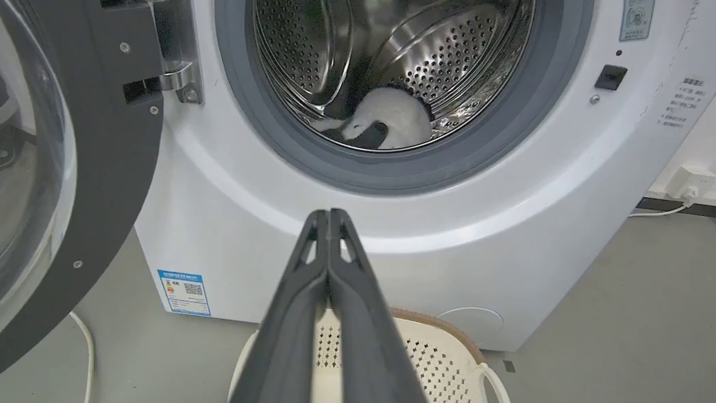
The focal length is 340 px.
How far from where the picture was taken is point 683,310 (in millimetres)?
769

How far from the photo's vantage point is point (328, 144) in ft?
1.567

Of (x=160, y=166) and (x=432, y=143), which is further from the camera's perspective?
(x=432, y=143)

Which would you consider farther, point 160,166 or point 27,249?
point 160,166

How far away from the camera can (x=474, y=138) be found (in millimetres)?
417

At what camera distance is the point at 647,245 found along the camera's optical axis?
3.045 feet

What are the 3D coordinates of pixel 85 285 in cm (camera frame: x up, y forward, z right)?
(-8.1, 30.7, -26.7)

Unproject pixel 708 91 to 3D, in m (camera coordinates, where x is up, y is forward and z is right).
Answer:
(0.106, 0.334, 0.336)

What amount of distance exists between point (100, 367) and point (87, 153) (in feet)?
1.403

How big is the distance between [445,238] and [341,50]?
18.22 inches

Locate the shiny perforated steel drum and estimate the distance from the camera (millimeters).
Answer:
[449,52], 701 millimeters

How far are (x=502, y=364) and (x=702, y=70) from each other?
1.672 ft

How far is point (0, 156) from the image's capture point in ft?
0.743

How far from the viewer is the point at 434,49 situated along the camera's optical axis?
70.3 centimetres

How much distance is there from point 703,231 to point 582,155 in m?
1.021

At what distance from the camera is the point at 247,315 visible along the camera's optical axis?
0.552m

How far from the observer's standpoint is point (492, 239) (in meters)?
0.440

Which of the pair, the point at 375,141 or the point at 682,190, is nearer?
the point at 375,141
